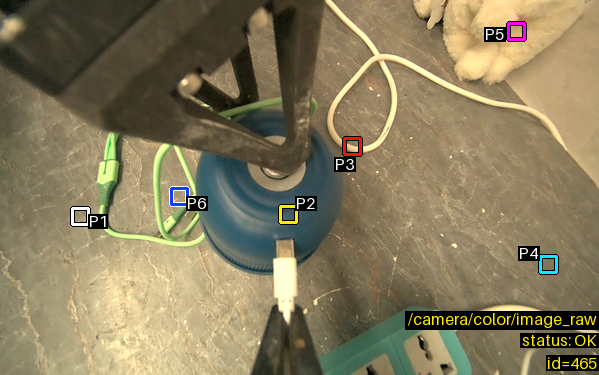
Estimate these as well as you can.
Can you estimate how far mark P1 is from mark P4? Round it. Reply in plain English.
Roughly 49 cm.

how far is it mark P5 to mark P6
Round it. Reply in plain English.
46 cm or so.

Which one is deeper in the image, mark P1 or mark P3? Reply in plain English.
I'd go with mark P3.

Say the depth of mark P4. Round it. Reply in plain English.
It's 27 cm away.

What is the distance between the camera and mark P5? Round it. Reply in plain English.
Estimated at 31 cm.

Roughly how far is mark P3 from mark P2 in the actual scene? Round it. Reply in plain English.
19 cm

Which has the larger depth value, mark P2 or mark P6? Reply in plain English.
Mark P6.

